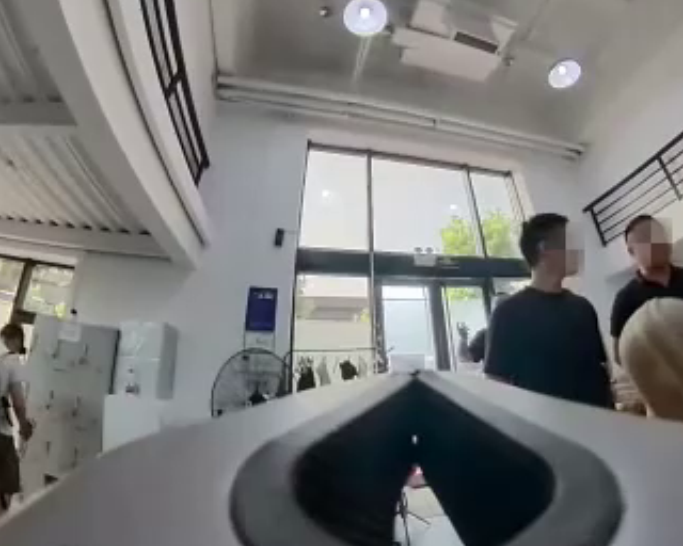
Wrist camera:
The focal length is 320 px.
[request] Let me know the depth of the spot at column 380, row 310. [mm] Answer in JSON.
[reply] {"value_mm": 3860}
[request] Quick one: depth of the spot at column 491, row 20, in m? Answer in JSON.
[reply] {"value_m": 3.030}
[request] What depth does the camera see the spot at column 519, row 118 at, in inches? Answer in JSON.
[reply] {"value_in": 187.3}
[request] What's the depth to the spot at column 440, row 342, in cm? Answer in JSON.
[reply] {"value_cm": 387.8}
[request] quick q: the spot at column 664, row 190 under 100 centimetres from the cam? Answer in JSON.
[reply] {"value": false}
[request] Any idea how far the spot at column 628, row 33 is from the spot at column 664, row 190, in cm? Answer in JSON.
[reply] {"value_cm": 276.7}
